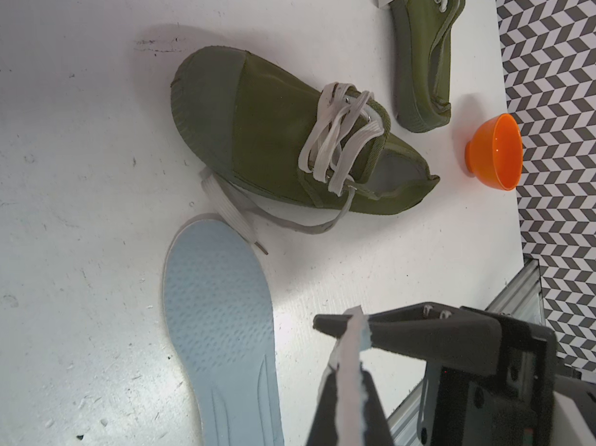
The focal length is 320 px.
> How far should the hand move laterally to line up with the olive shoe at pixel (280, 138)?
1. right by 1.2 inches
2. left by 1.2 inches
2.
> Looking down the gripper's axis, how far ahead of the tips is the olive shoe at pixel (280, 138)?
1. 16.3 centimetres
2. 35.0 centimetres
1.
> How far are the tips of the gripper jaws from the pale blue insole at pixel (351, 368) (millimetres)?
11 millimetres
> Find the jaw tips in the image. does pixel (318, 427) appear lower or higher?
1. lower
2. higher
1.
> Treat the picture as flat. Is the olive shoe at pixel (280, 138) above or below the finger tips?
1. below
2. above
2.
